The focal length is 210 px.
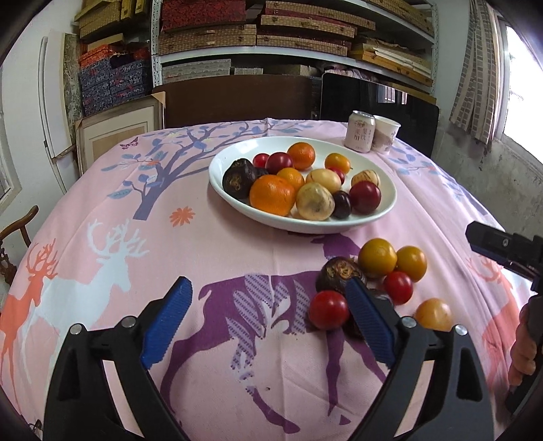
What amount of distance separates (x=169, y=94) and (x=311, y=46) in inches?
32.68

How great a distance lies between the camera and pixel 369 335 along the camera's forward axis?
7.5cm

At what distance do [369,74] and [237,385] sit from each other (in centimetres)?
162.1

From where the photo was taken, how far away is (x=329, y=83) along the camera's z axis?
2.968 ft

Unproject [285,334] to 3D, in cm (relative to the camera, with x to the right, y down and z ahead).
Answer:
(1.3, 8.3, 14.0)

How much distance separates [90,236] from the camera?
0.616 feet

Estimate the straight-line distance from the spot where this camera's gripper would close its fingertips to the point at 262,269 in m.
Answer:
0.055

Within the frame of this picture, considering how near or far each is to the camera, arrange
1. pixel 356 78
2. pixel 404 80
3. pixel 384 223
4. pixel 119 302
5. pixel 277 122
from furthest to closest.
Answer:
pixel 404 80 → pixel 356 78 → pixel 277 122 → pixel 384 223 → pixel 119 302

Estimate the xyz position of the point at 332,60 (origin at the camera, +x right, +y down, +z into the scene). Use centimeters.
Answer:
(37.5, -95.9, 90.9)

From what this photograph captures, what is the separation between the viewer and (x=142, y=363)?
0.048 m

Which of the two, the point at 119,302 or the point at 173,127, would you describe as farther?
the point at 173,127

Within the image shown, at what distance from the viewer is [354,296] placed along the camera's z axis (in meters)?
0.098

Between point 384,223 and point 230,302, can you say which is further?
point 384,223

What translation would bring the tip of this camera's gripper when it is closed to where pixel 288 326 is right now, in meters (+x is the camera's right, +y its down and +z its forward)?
(0.016, 0.044, 0.014)

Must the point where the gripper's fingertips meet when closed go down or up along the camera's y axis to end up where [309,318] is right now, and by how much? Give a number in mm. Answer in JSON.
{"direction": "down", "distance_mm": 39}

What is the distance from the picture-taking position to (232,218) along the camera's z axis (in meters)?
0.233

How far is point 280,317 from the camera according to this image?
0.494ft

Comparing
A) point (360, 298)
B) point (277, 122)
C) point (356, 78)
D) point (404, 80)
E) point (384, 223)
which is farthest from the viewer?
point (404, 80)

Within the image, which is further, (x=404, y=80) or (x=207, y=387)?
(x=404, y=80)

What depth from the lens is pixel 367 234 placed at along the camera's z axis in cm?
22.2

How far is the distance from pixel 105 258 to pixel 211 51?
1.144 metres

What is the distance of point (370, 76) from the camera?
1040 mm

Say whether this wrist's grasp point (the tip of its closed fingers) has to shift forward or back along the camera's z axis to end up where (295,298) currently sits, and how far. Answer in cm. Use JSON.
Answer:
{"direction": "forward", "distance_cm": 3.4}

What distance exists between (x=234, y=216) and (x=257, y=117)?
1.004 m

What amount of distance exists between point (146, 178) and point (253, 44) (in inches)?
39.95

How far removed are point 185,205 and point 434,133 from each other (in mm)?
1718

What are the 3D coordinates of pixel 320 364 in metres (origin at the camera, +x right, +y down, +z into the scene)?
(0.037, 0.100, 0.121)
